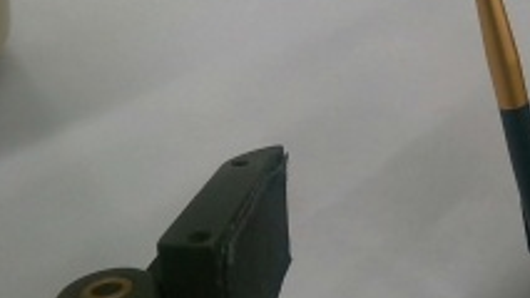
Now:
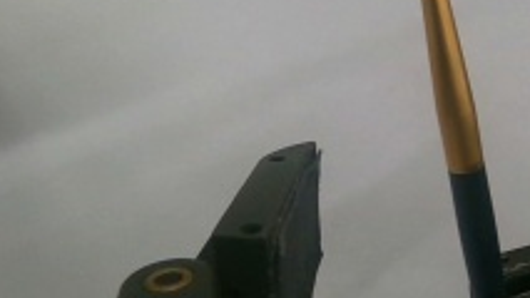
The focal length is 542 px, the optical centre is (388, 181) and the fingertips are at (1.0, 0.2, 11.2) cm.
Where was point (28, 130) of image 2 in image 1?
[66, 119]
